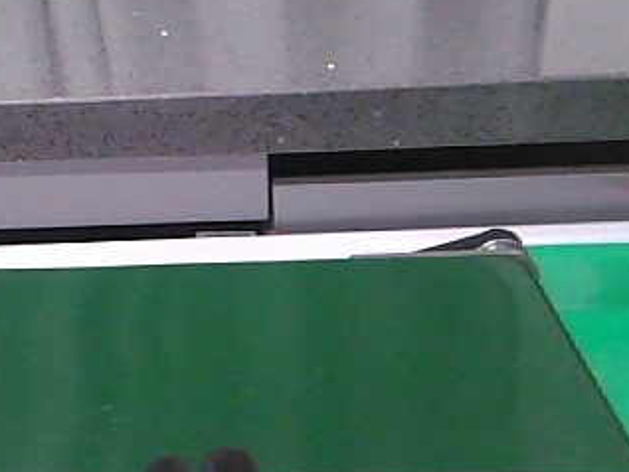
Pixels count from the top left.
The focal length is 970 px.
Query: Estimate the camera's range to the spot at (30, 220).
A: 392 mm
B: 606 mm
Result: B
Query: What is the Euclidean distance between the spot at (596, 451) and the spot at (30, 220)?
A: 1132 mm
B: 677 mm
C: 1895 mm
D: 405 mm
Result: D
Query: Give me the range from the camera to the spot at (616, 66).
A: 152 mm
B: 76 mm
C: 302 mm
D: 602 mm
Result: D
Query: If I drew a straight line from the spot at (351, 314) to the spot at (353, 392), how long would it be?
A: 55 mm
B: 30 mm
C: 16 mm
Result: A
